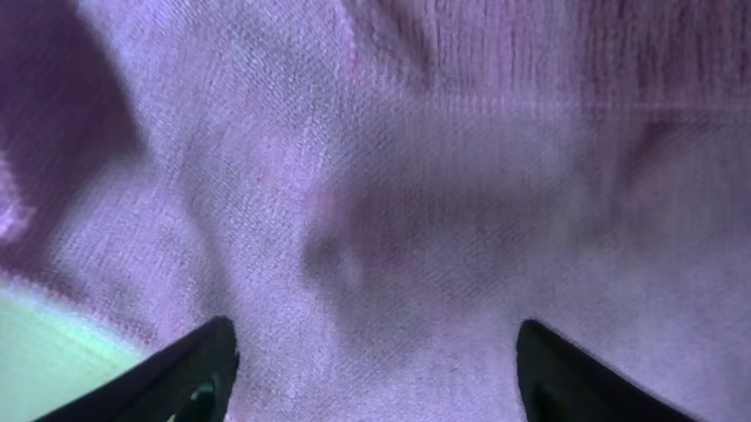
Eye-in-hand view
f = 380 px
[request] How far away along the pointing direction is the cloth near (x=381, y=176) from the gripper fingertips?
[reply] The cloth near (x=381, y=176) is 1.6 in ahead.
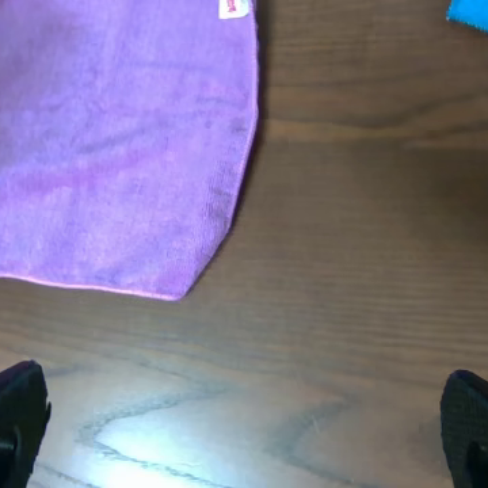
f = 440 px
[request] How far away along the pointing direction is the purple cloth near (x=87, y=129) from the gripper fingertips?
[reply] The purple cloth near (x=87, y=129) is 11.4 in ahead.
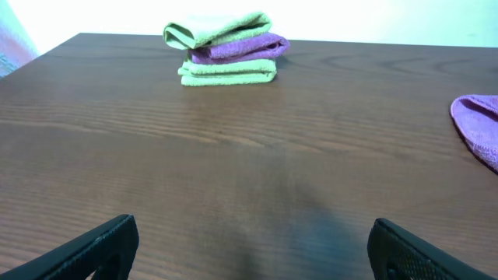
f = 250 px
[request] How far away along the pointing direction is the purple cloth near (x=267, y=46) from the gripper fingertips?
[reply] The purple cloth near (x=267, y=46) is 14.7 in ahead.
